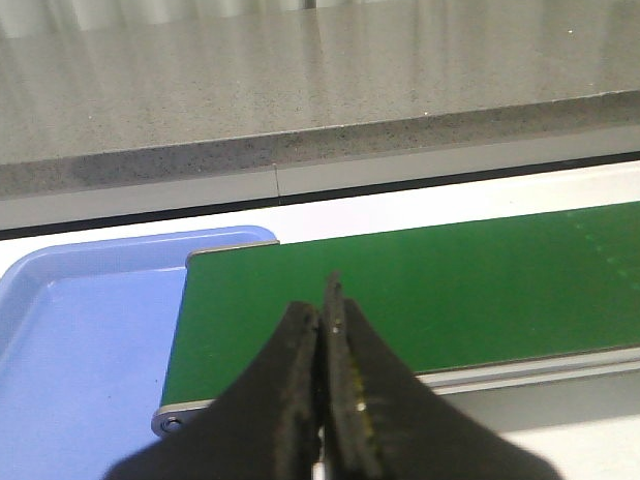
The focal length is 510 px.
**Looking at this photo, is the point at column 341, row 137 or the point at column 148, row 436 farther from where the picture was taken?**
The point at column 341, row 137

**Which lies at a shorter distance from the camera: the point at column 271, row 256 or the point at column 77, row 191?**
The point at column 271, row 256

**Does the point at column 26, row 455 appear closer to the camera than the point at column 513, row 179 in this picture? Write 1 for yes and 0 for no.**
1

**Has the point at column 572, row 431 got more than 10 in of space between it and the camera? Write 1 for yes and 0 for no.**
1

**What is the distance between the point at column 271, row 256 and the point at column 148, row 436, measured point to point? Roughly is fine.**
About 6 in

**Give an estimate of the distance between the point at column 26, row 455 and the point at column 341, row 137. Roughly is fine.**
About 16 in

